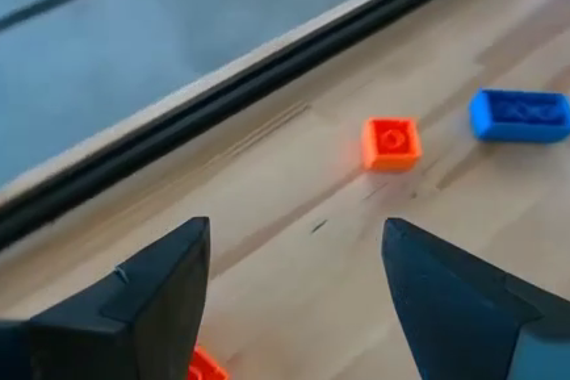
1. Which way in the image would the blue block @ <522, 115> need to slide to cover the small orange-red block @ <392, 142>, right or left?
left
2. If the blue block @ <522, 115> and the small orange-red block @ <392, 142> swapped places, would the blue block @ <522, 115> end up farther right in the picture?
no
